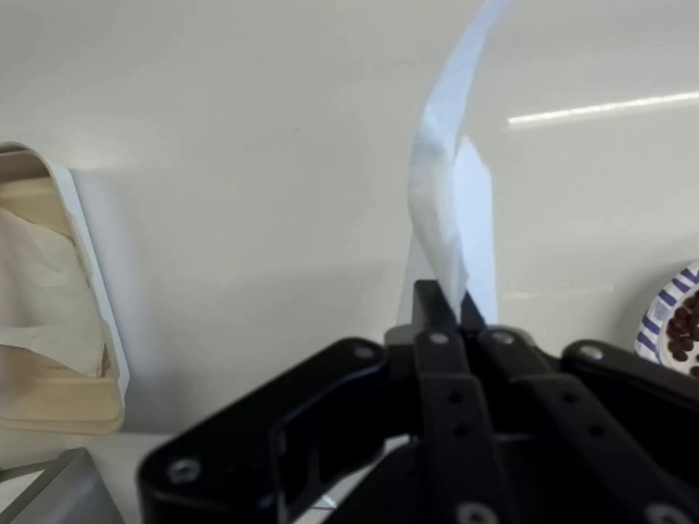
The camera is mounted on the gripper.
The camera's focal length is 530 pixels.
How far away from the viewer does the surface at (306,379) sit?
4.3 in
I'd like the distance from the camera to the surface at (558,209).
14.6 in
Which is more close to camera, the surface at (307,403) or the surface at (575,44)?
the surface at (307,403)
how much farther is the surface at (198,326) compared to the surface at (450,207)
12.1 in
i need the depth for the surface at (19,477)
20.0 in
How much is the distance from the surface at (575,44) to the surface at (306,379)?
12.4 in
